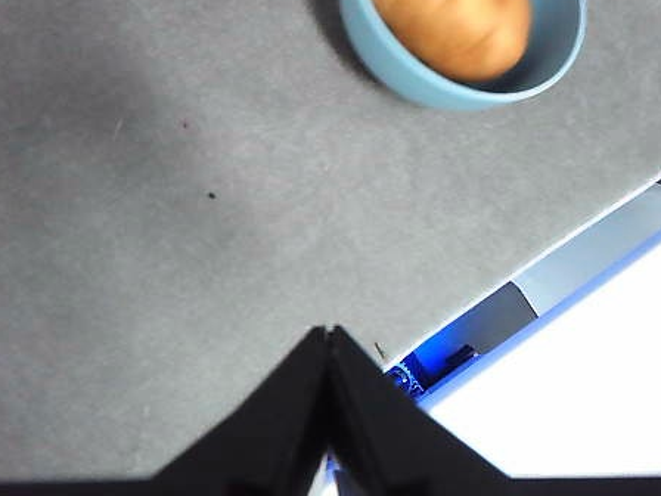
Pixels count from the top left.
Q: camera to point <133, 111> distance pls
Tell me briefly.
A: Depth: 31.1 cm.
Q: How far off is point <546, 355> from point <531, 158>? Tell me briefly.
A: 10.1 cm
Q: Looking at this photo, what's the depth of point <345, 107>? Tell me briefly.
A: The camera is 33.5 cm from point <345, 107>.
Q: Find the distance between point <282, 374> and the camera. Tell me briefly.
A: 10.9 cm, roughly.
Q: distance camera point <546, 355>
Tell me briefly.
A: 33.9 cm or so.
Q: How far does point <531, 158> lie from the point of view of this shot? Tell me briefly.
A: Approximately 35.2 cm.
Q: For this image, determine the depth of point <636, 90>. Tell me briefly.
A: Point <636, 90> sits about 37.2 cm away.
